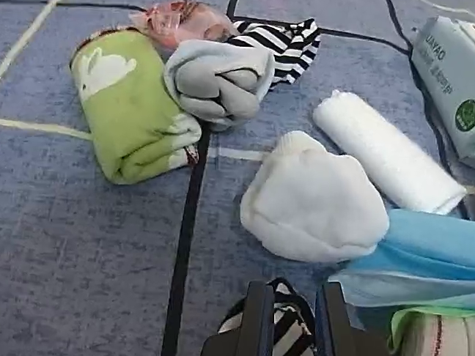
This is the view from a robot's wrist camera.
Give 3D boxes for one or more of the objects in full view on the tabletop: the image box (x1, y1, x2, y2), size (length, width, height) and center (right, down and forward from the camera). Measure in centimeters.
white cloth: [240, 131, 389, 263]; [7.2, 4.8, 5.2]; [2.8, 1.6, 20.9] cm
green rolled towel: [70, 31, 202, 184]; [10.7, 5.2, 3.2]; [-6.7, -4.3, 26.0] cm

